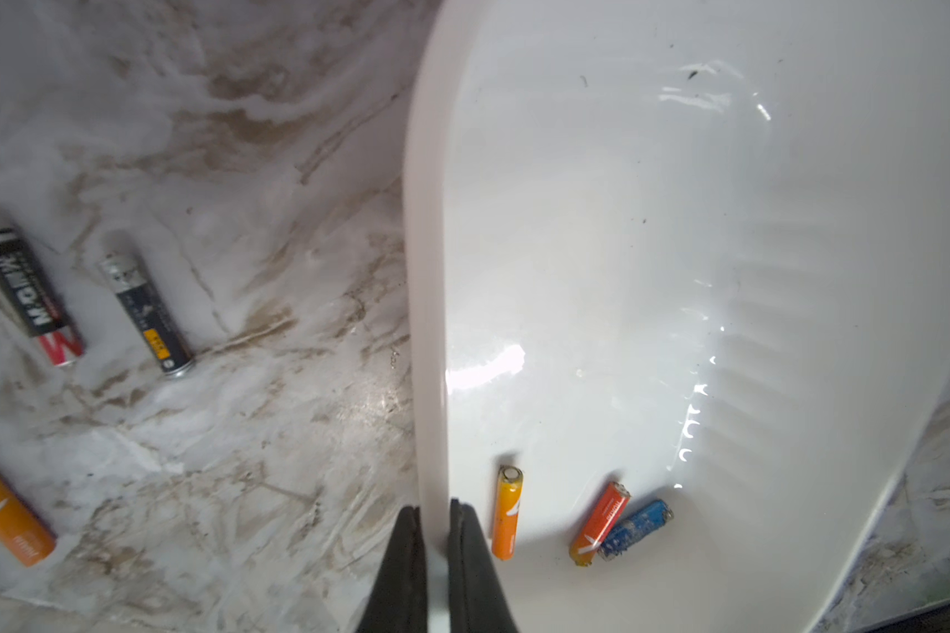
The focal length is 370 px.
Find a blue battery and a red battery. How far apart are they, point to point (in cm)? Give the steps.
Blue battery: pixel (652, 516), depth ≈ 19.6 cm
Red battery: pixel (612, 502), depth ≈ 18.8 cm
Gap across the image ≈ 2.7 cm
Depth gap = 19.6 - 18.8 = 0.8 cm
Straight-line distance = √(gap across the image² + depth gap²) = √(2.7² + 0.8²) = 2.8 cm
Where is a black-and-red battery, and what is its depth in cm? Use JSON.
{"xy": [3, 251], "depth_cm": 11.2}
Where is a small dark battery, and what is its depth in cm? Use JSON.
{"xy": [135, 292], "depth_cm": 12.1}
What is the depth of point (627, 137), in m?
0.13
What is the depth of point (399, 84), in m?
0.12
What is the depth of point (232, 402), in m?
0.15
